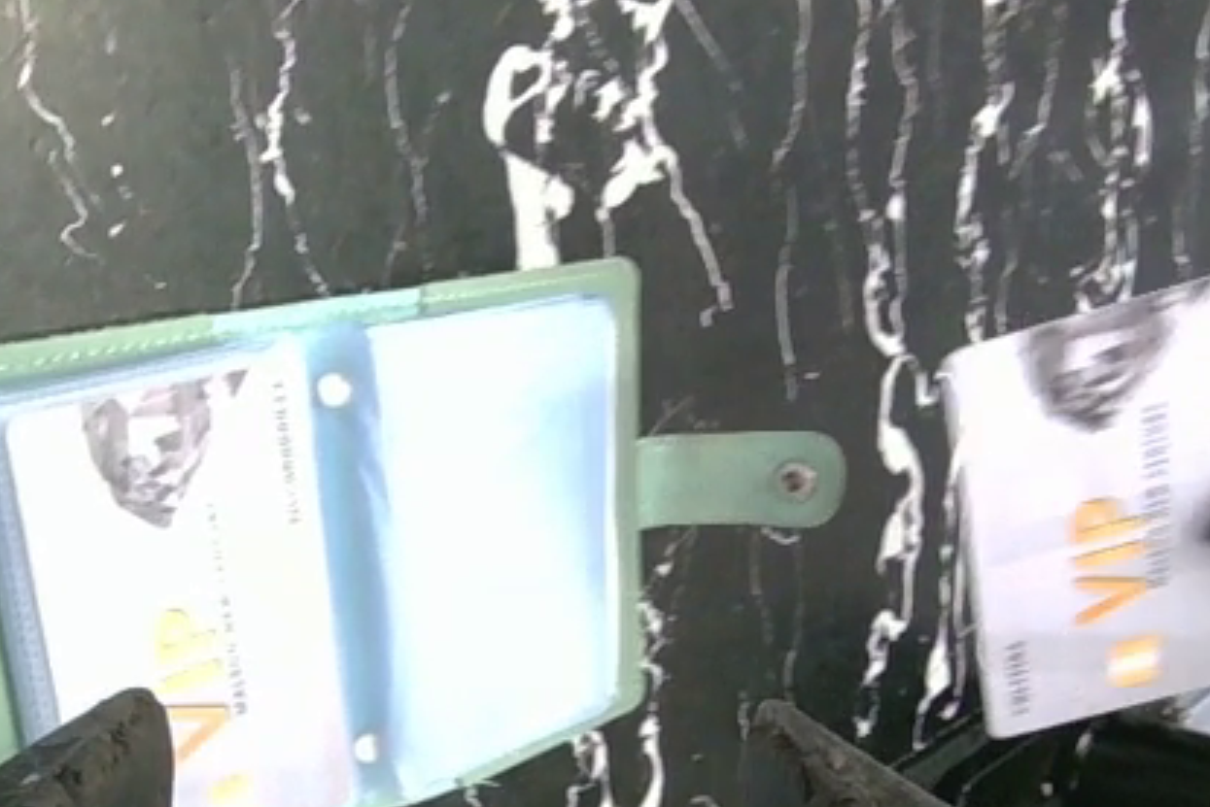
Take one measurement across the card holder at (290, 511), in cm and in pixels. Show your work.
Real span ≈ 9.9 cm
Edge pixels: (332, 300), (415, 801)
Apparent span = √((415 - 332)² + (801 - 300)²) = 508 px
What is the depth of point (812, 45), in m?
0.313
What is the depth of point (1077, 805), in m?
0.476
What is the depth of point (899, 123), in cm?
34.5
